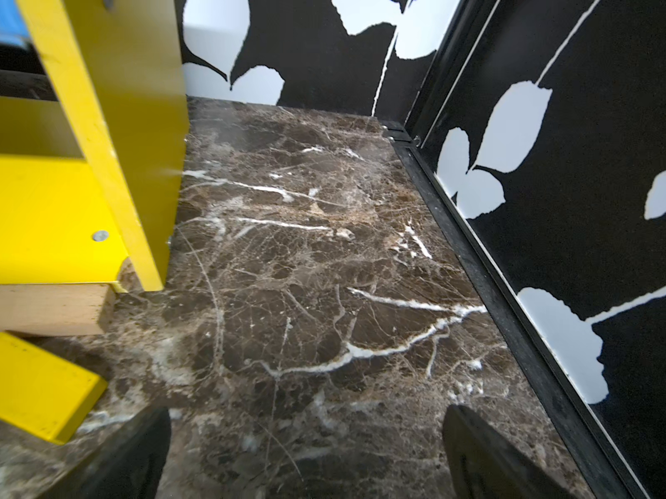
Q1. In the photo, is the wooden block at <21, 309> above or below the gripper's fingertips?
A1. The wooden block at <21, 309> appears above the gripper's fingertips in the photo.

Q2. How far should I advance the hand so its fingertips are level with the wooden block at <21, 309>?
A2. 6.2 cm in the pointing direction.

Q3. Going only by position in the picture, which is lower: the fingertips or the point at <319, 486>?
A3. The point at <319, 486> is lower in the picture.

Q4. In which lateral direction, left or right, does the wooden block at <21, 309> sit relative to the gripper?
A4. From what I can see, left.

